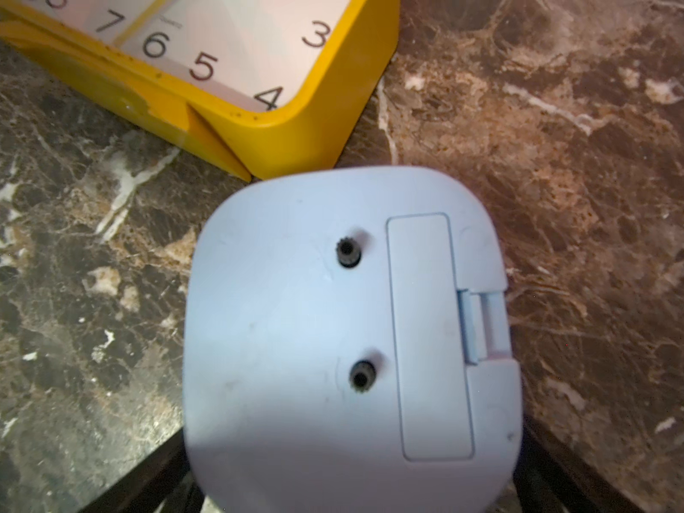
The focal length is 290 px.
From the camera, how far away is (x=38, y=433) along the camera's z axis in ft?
0.397

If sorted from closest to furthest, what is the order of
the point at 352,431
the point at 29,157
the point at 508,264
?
the point at 352,431 → the point at 508,264 → the point at 29,157

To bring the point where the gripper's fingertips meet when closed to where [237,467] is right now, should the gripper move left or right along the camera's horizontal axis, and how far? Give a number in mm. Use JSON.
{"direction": "left", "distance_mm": 32}

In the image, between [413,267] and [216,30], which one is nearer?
[413,267]

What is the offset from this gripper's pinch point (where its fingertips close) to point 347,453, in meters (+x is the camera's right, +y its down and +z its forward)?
(-0.005, -0.008, -0.025)

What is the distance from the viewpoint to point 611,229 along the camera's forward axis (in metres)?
0.112

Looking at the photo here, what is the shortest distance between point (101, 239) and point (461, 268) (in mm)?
151

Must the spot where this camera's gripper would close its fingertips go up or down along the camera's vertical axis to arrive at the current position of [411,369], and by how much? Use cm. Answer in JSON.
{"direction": "up", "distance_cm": 2.7}

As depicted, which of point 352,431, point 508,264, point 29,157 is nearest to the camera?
point 352,431

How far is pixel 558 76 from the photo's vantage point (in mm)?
128

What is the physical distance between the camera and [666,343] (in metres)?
0.102

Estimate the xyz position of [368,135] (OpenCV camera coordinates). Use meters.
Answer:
(0.012, -0.051, 0.131)

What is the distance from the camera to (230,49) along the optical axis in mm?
113

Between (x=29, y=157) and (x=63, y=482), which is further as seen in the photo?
(x=29, y=157)

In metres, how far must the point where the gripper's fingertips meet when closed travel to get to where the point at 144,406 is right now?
0.089

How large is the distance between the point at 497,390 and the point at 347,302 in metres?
0.042

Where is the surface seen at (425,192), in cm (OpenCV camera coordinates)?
(2.3, -1.6, 7.8)

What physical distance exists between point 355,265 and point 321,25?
0.091 metres

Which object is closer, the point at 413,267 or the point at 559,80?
the point at 413,267

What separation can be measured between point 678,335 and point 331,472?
138mm

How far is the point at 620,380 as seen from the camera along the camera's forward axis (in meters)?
0.101

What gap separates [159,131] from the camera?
0.434ft

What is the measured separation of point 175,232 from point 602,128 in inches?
7.60

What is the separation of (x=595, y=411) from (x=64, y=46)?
0.223 m

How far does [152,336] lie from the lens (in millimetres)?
124

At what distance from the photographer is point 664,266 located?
10.7 cm

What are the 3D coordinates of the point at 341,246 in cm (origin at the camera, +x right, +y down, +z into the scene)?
(0.0, -0.2, 7.4)
